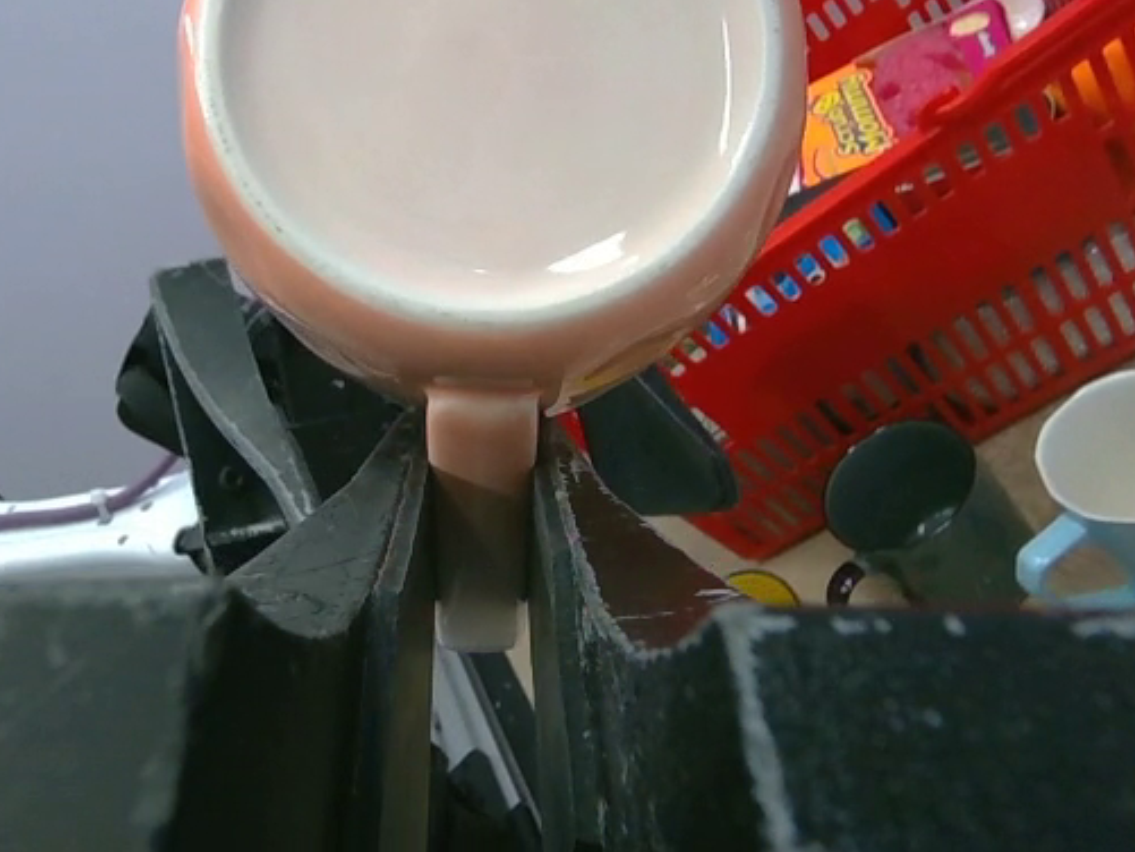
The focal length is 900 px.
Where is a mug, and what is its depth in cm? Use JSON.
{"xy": [492, 75], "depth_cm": 10.1}
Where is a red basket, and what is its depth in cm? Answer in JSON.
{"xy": [1016, 250], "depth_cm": 48.7}
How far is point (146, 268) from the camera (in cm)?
72.9
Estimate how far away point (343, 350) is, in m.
0.103
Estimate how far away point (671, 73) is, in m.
0.103
